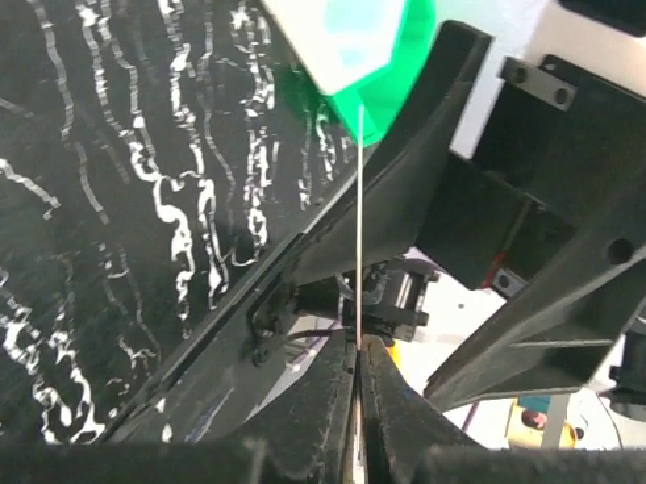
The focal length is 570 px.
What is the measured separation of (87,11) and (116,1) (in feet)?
0.08

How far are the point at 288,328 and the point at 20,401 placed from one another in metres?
0.32

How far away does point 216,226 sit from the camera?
0.48m

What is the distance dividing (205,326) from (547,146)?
345mm

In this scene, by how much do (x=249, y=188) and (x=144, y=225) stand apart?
0.438 feet

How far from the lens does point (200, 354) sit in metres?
0.49

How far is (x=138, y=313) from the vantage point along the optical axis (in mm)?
406

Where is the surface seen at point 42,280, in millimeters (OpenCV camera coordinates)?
(-156, 22, 329)

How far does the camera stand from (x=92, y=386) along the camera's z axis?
1.230 feet

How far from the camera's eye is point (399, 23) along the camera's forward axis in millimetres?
575

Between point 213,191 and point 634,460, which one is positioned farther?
point 213,191

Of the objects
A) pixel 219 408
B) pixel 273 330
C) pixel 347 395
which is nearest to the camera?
pixel 347 395

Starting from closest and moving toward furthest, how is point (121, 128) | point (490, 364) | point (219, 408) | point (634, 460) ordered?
point (634, 460) → point (490, 364) → point (121, 128) → point (219, 408)

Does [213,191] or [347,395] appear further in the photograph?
[213,191]

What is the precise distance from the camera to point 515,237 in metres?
0.23

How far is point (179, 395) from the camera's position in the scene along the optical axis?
467 millimetres

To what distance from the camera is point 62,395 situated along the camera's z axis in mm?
353

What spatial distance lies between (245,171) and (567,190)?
33.5 centimetres

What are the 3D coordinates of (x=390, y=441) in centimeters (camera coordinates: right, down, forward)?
(0.9, 2.6, 7.3)

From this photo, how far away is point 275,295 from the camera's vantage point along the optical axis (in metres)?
0.58

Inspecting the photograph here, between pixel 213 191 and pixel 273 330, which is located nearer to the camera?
pixel 213 191

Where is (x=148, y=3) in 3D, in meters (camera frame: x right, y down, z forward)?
(-0.108, -0.148, 0.368)

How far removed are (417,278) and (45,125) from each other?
0.36 meters
